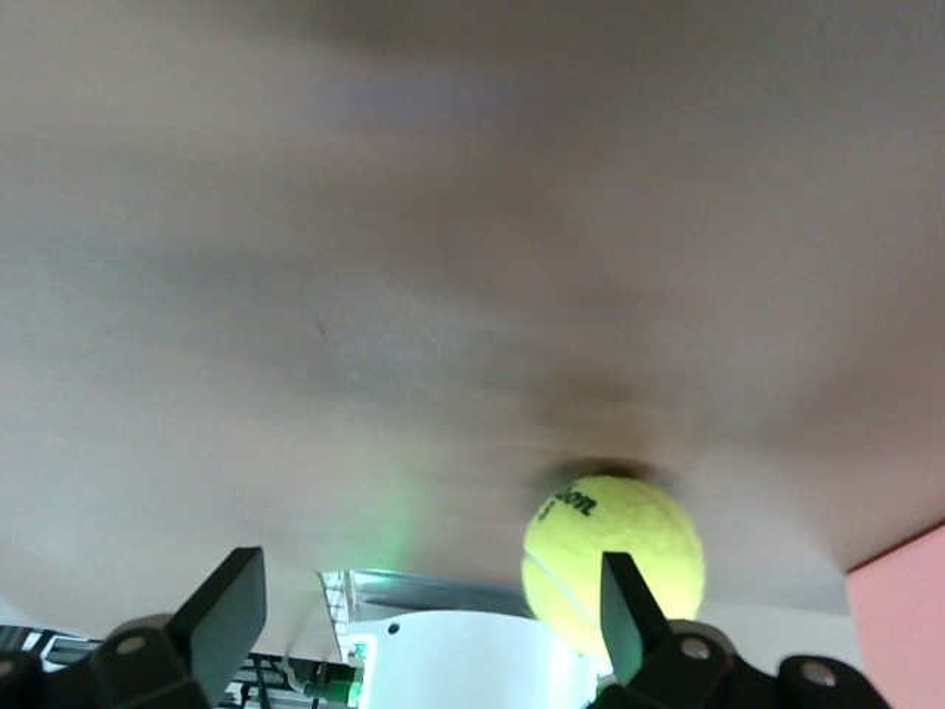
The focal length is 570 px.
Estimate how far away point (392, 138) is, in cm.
12.5
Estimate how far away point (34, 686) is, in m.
0.099
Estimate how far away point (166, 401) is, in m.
0.212
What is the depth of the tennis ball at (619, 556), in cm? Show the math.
Physical span ~ 6.7 cm
Edges: (527, 600), (691, 523)
Apparent span = sqrt((691 - 527)**2 + (600 - 523)**2) = 181 px
Distance = focal length * physical span / apparent span = 570 * 6.7 / 181 = 21.1 cm
